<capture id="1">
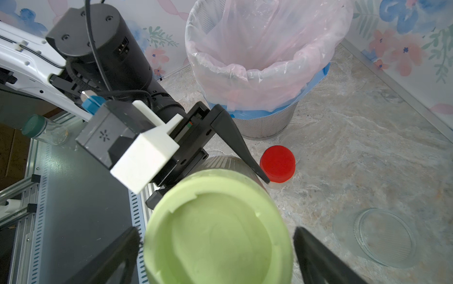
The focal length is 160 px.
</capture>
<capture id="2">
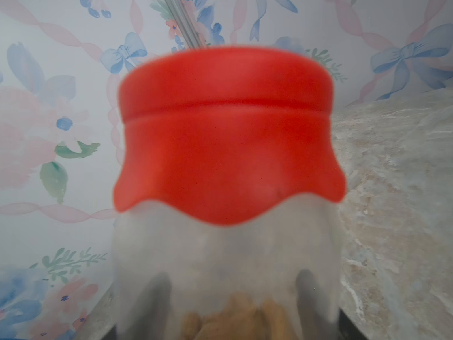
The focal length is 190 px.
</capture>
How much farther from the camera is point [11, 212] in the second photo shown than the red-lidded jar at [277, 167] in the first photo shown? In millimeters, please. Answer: 64 mm
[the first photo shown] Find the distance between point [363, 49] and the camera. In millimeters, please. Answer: 545 mm
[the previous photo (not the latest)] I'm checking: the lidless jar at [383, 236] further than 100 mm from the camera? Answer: Yes
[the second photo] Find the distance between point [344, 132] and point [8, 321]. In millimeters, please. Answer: 812 mm
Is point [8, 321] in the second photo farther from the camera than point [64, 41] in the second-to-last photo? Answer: Yes
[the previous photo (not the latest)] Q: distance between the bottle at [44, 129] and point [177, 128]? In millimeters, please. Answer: 720 mm
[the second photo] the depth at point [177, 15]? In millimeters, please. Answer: 641 mm
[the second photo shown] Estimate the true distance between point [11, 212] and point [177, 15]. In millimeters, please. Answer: 666 mm
